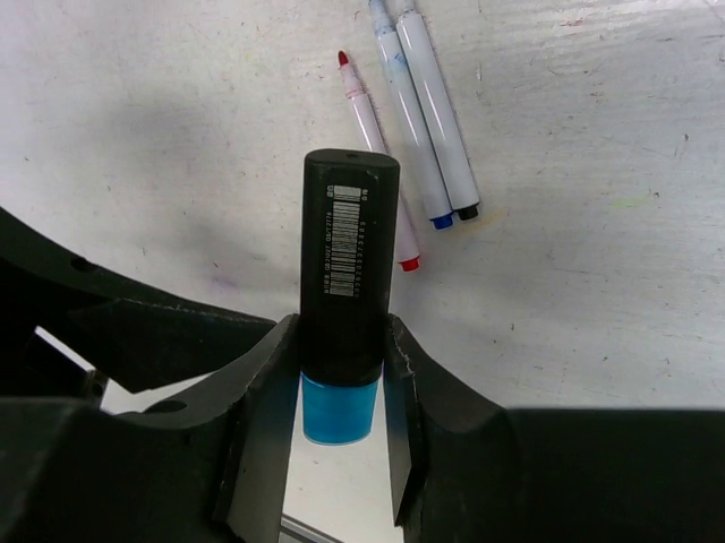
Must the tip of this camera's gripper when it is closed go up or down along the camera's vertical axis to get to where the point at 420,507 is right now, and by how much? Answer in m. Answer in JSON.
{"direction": "down", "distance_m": 0.024}

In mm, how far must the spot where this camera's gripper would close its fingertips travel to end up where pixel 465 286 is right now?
60

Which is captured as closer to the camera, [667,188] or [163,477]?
[163,477]

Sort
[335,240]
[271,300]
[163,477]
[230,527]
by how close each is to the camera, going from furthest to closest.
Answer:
[271,300], [335,240], [230,527], [163,477]

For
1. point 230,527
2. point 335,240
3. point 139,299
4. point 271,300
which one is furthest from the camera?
point 271,300

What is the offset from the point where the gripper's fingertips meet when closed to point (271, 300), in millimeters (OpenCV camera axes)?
(-44, -4, 95)

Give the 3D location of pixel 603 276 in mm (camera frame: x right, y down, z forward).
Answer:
(84, -1, 154)

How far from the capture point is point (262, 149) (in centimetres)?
20.7

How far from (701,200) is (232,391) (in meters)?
0.142

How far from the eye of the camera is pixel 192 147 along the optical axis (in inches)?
9.05

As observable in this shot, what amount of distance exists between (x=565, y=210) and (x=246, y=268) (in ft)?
0.538

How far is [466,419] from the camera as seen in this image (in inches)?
2.69

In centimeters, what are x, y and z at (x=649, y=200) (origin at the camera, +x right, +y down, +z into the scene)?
(9.0, -2.4, 13.8)

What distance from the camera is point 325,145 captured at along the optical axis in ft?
0.621

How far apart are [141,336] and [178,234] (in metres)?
0.105

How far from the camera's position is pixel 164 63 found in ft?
0.711

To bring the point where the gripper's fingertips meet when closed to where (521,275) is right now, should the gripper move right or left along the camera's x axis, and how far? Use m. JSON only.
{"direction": "right", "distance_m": 0.067}

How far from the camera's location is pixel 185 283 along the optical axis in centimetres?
27.9

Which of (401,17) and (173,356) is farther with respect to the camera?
(173,356)

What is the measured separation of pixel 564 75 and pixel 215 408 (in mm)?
137

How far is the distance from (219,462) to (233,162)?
0.180m

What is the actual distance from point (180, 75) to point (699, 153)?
215 millimetres

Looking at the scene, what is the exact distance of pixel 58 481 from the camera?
0.037 metres

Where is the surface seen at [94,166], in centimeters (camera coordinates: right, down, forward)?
(-17.1, -7.1, 28.0)

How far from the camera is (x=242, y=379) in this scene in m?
0.091

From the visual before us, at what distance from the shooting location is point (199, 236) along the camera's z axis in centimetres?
25.4

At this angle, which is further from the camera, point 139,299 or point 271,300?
point 271,300
